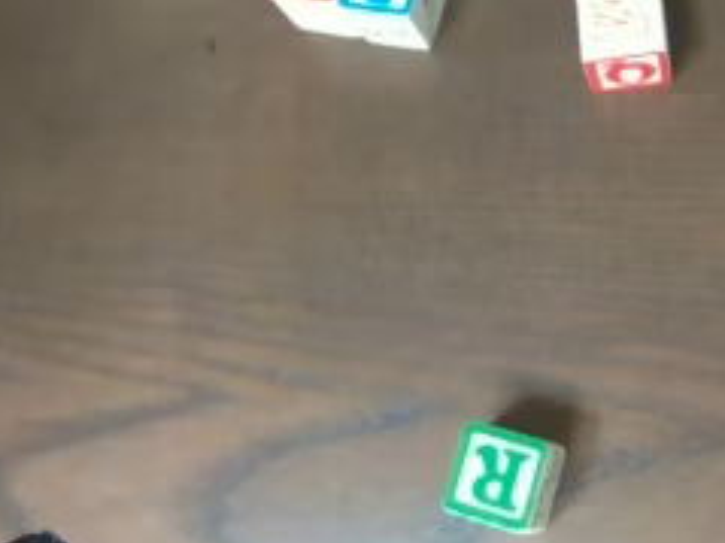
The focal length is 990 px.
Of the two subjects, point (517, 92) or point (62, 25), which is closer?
point (517, 92)

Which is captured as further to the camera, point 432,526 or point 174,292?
point 174,292

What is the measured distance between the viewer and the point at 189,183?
1.368ft

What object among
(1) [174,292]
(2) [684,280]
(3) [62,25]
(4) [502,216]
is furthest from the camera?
(3) [62,25]

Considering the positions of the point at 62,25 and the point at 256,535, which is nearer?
the point at 256,535

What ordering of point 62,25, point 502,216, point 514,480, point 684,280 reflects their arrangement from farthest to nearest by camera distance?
point 62,25 > point 502,216 > point 684,280 > point 514,480

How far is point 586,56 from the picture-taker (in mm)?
335

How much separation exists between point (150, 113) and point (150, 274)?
2.74 inches

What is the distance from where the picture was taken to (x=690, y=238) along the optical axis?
1.103 ft

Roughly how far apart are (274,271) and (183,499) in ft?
0.298

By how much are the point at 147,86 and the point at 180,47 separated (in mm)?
22

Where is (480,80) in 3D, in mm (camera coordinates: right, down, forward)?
(47, -74, 380)

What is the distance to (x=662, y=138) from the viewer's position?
34.8 centimetres

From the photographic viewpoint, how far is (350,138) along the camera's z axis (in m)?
0.395

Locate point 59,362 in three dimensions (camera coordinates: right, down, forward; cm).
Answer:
(-11.7, 3.6, 41.9)

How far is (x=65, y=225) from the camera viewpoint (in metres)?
0.434

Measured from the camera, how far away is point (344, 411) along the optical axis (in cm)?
37.0

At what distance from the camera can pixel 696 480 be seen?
1.040 feet

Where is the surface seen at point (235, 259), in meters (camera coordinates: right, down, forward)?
(-0.047, -0.005, 0.401)

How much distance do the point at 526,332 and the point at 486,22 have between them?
4.93 inches

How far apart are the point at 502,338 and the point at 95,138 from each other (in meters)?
0.198

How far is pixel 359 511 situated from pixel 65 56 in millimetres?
239

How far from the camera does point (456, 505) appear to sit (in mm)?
318
